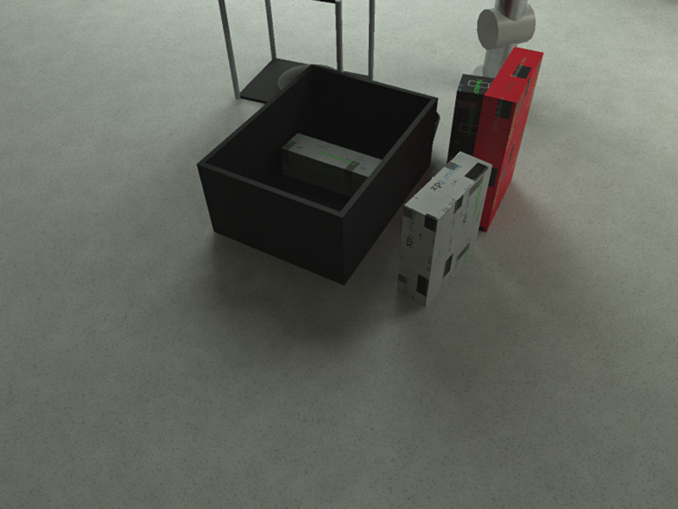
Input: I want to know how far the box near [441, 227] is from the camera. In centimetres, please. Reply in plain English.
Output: Roughly 88 cm.
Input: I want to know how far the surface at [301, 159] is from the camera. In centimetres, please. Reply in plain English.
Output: Roughly 121 cm.
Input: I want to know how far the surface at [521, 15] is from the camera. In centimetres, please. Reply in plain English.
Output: Roughly 134 cm.
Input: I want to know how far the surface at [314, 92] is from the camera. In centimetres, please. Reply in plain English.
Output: Roughly 130 cm.
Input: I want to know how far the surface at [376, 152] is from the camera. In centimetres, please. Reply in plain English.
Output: Roughly 131 cm.
